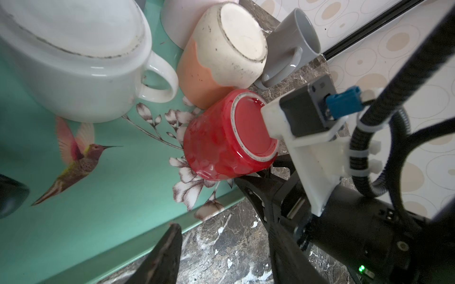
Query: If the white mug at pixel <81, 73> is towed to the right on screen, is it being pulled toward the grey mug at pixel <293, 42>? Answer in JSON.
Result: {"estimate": "yes"}
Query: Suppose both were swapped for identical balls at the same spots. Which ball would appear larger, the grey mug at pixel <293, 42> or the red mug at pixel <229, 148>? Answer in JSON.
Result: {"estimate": "the red mug"}
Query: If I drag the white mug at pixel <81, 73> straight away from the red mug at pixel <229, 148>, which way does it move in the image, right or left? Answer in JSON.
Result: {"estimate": "left"}
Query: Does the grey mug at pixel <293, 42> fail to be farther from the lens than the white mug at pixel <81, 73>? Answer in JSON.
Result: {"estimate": "no"}
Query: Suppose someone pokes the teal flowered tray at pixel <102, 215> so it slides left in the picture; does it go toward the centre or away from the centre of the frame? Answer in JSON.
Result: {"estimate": "away from the centre"}
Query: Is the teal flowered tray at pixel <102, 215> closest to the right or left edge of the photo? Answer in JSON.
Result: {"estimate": "left"}
